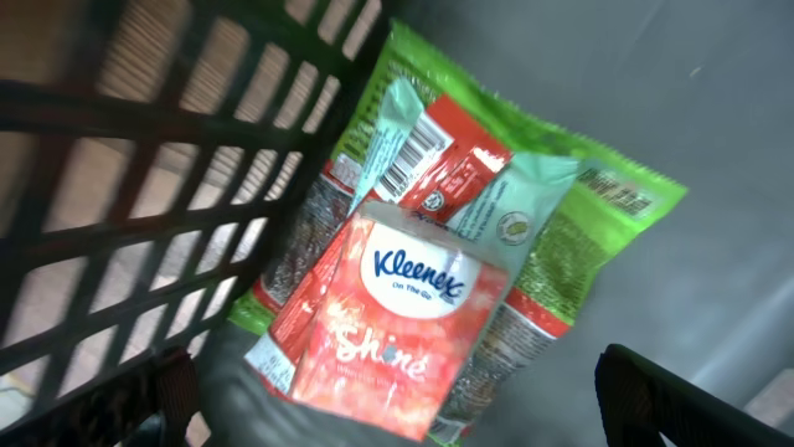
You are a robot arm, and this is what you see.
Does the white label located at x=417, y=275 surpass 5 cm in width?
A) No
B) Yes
A
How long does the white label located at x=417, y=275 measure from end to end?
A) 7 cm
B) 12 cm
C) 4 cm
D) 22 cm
C
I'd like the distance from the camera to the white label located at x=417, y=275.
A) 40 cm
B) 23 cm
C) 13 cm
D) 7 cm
C
